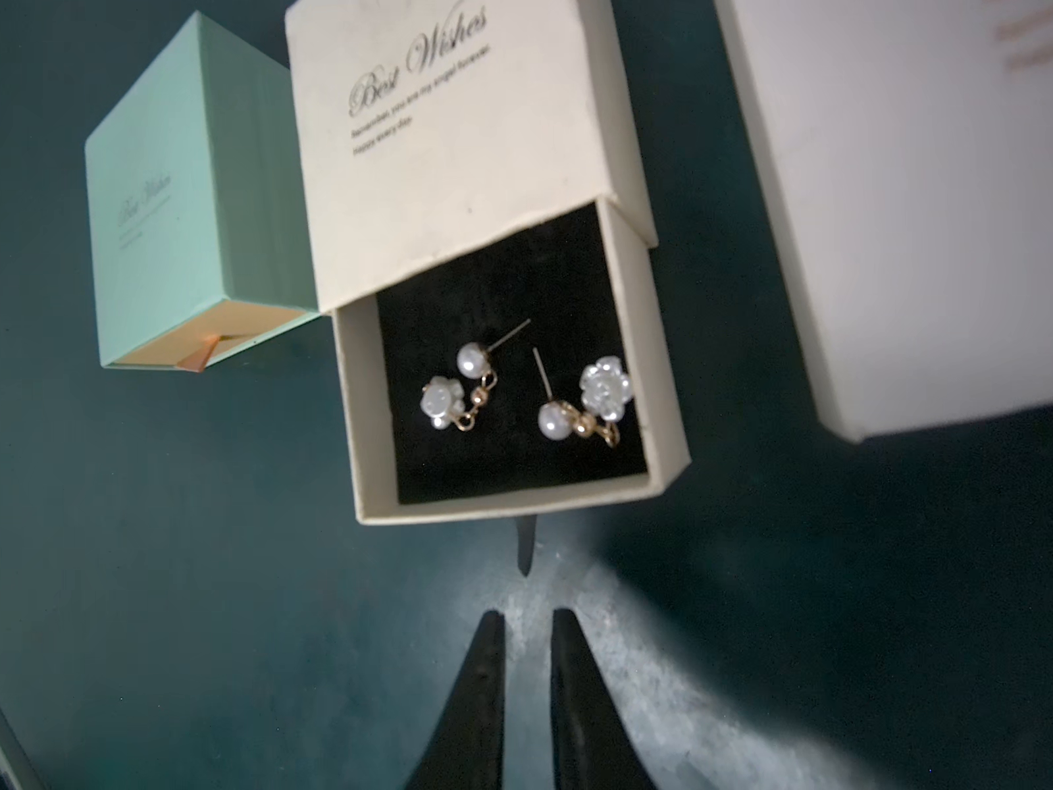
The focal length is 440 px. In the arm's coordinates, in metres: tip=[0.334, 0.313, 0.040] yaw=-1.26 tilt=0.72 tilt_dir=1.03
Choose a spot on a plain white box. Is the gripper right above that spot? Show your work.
Plain white box: pixel (942, 124)
Spot straight below the gripper: (582, 597)
Error right in the image ≈ 0.066 m
Error up in the image ≈ 0.082 m
Image right, in the arm's axes = (cos(yaw), sin(yaw)) = (cos(-1.26), sin(-1.26)) = (0.306, -0.952)
Image up, in the arm's axes = (-sin(yaw), cos(yaw)) = (0.952, 0.306)
Move = error right × image right + error up × image up = 0.066 × (0.306, -0.952) + 0.082 × (0.952, 0.306) = (0.098, -0.038) m
Target = tip + move = (0.334, 0.313) + (0.098, -0.038) = (0.432, 0.275) m
Length of the move = √(0.098² + (-0.038)²) = 0.105 m
Lined up (within 0.02 m)? 0.105 ≥ 0.02, so no
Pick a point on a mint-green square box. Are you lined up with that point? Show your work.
Mint-green square box: pixel (192, 155)
Spot straight below the gripper: (582, 597)
Error right in the image ≈ -0.122 m
Error up in the image ≈ 0.127 m
Image right, in the arm's axes = (cos(yaw), sin(yaw)) = (cos(-1.26), sin(-1.26)) = (0.306, -0.952)
Image up, in the arm's axes = (-sin(yaw), cos(yaw)) = (0.952, 0.306)
Move = error right × image right + error up × image up = -0.122 × (0.306, -0.952) + 0.127 × (0.952, 0.306) = (0.084, 0.155) m
Target = tip + move = (0.334, 0.313) + (0.084, 0.155) = (0.418, 0.468) m
Length of the move = √(0.084² + 0.155²) = 0.176 m
Lined up (within 0.02 m)? 0.176 ≥ 0.02, so no
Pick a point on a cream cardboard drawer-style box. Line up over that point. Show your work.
Cream cardboard drawer-style box: pixel (464, 116)
Spot straight below the gripper: (582, 597)
Error right in the image ≈ -0.010 m
Error up in the image ≈ 0.106 m
Image right, in the arm's axes = (cos(yaw), sin(yaw)) = (cos(-1.26), sin(-1.26)) = (0.306, -0.952)
Image up, in the arm's axes = (-sin(yaw), cos(yaw)) = (0.952, 0.306)
Move = error right × image right + error up × image up = -0.010 × (0.306, -0.952) + 0.106 × (0.952, 0.306) = (0.098, 0.042) m
Target = tip + move = (0.334, 0.313) + (0.098, 0.042) = (0.432, 0.355) m
Length of the move = √(0.098² + 0.042²) = 0.107 m
Lined up before the move (within 0.02 m)? 0.107 ≥ 0.02, so no
